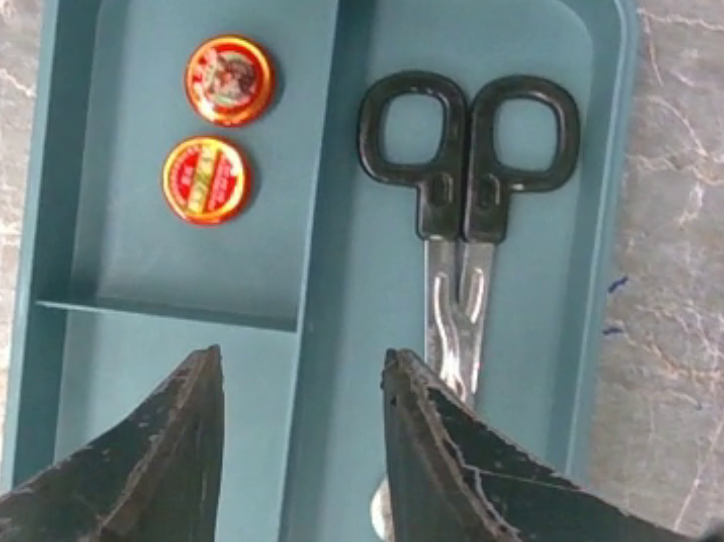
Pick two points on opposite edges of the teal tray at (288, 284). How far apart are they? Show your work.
Physical size ≈ 15.4 cm
Edges: (18, 301), (598, 357)
Size in pixels = √((598 − 18)² + (357 − 301)²) = 583 px
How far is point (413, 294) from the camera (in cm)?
25.6
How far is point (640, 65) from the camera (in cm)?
24.8
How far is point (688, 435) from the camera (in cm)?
25.0
